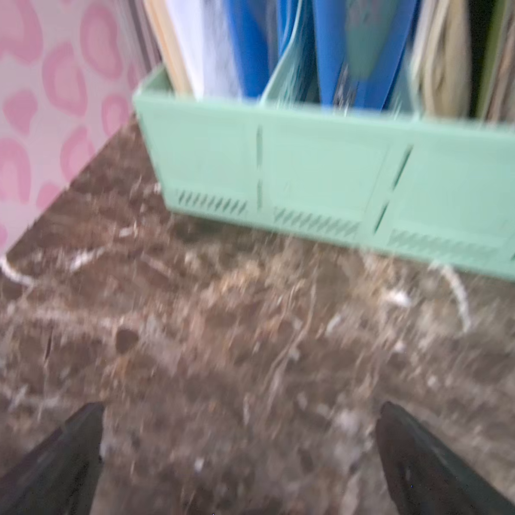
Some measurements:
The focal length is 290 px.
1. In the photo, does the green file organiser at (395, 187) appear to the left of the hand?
no
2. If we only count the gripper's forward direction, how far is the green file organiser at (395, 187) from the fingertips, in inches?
4.2
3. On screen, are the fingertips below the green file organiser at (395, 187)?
yes
